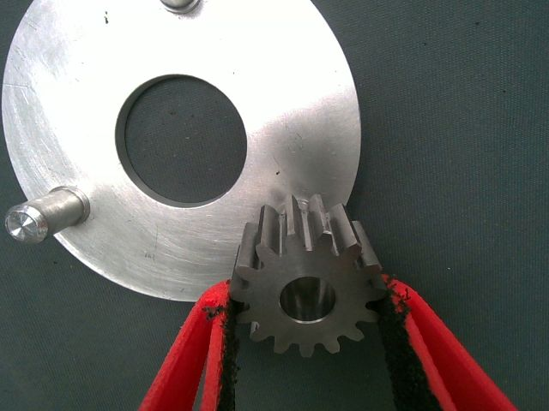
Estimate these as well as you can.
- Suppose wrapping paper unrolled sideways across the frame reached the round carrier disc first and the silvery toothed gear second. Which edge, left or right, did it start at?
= left
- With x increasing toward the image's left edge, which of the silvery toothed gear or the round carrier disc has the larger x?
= the round carrier disc
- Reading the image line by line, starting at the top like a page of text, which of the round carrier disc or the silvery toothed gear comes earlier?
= the round carrier disc
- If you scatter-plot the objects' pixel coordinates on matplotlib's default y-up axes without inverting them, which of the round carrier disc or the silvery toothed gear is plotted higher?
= the silvery toothed gear
